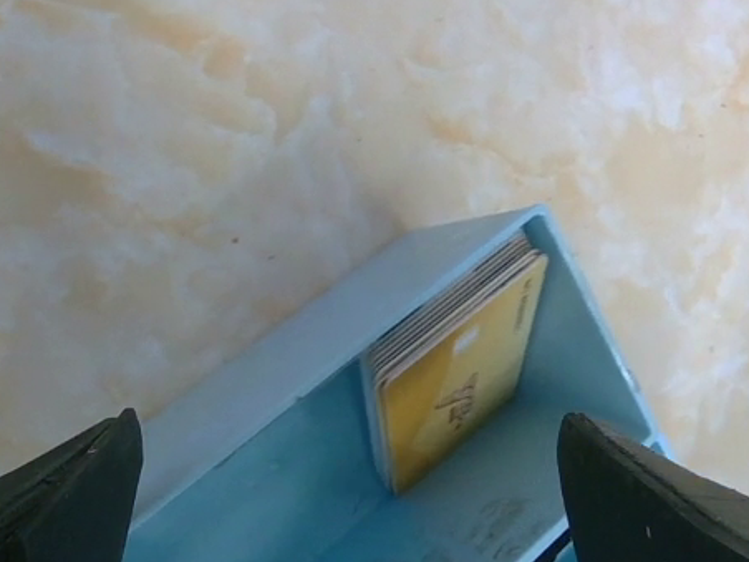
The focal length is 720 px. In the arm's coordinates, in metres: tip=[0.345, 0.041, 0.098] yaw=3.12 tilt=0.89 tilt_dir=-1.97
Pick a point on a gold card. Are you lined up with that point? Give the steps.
Gold card: at (446, 390)
Where the gripper would land, going straight down: (241, 386)
Gap right in the image: about 0.043 m
Gap up in the image: about 0.003 m
Image right, in the arm's axes = (cos(yaw), sin(yaw)) = (cos(3.12), sin(3.12)) = (-1.000, 0.022)
Image up, in the arm's axes = (-sin(yaw), cos(yaw)) = (-0.022, -1.000)
Move = gap right * image right + gap up * image up = 0.043 * (-1.000, 0.022) + 0.003 * (-0.022, -1.000) = (-0.043, -0.002) m
Target = tip + move = (0.345, 0.041) + (-0.043, -0.002) = (0.302, 0.039) m
Length of the move = sqrt((-0.043)^2 + (-0.002)^2) = 0.043 m
Lined up (within 0.02 m)? 0.043 >= 0.02, so no
